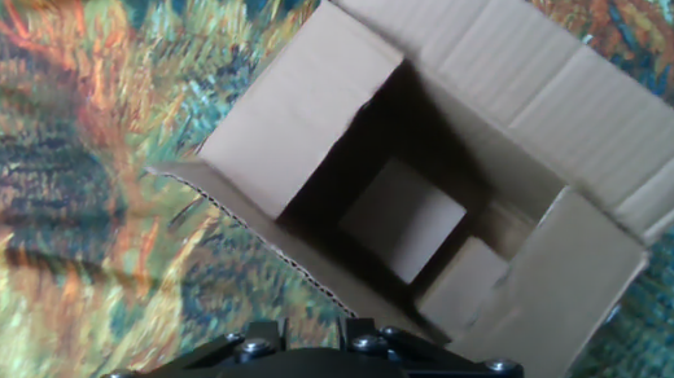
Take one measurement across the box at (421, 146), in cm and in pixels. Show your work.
Actual span ≈ 20.3 cm
Opposite edges: (287, 46), (619, 295)
Span in the image = √((619 - 287)² + (295 - 46)²) = 415 px
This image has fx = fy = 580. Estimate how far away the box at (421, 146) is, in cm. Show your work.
Distance from the camera = focal length · actual span / span in the image = 580 · 20.3 / 415 = 28.4 cm
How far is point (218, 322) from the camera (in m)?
0.430
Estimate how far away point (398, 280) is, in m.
0.395
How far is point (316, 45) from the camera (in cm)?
30.4
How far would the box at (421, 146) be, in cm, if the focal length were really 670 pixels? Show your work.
Distance from the camera = focal length · actual span / span in the image = 670 · 20.3 / 415 = 32.8 cm
